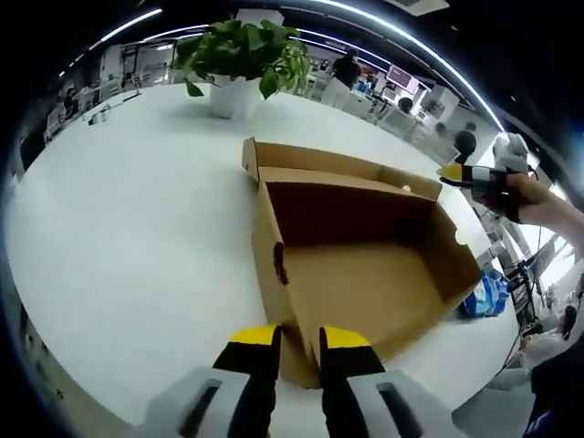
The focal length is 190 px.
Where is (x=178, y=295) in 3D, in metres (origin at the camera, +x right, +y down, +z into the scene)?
(-0.122, 0.057, 0.157)

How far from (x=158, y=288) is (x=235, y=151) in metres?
0.279

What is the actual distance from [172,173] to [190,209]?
94 millimetres

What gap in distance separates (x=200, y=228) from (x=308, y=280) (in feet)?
0.466

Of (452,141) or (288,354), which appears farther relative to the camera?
(452,141)

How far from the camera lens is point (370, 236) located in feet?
0.862

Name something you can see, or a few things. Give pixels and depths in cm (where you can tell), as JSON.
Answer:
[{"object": "potted plant", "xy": [242, 55]}, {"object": "cardboard shoe box", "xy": [366, 275], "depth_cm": 22.2}, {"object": "white table", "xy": [119, 228]}]

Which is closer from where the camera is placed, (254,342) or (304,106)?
(254,342)

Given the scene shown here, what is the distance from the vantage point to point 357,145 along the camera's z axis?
1.771 ft

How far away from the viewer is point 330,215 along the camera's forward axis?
0.679 feet

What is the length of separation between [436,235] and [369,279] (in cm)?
15.3

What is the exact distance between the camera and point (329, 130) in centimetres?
55.5

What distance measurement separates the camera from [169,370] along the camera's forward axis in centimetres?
11.0

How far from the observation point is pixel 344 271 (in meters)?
0.216

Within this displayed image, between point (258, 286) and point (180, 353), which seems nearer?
point (180, 353)

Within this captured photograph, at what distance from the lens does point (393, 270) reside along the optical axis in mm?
241

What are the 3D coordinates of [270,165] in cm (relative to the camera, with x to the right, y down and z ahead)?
(-4.7, -11.1, 28.0)

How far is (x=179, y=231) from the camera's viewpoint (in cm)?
19.8
